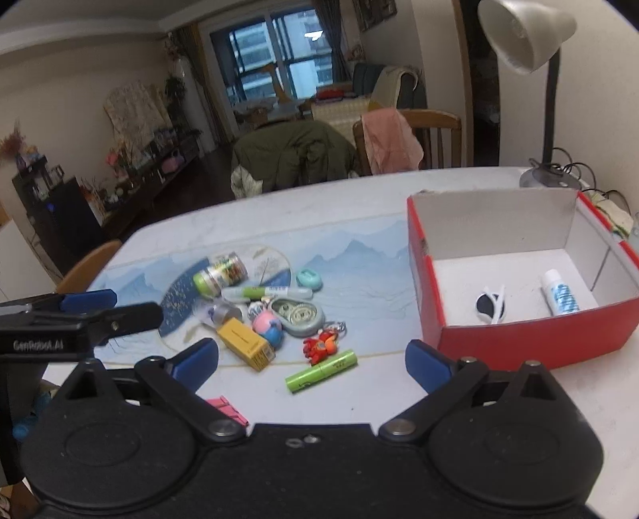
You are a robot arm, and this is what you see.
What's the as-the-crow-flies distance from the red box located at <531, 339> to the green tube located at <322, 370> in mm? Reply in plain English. 211 mm
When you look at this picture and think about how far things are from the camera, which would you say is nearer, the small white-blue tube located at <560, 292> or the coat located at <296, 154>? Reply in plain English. The small white-blue tube is nearer the lens.
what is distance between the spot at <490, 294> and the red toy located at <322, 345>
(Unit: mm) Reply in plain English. They're about 217 mm apart.
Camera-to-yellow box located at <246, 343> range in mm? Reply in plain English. It's roughly 334 mm from the lens.
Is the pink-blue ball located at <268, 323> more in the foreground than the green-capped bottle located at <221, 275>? Yep.
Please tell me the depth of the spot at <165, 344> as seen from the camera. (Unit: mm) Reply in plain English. The camera is 403 mm from the spot at <165, 344>.
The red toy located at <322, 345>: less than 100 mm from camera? Nope.
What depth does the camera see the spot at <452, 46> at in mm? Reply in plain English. Its depth is about 1411 mm.
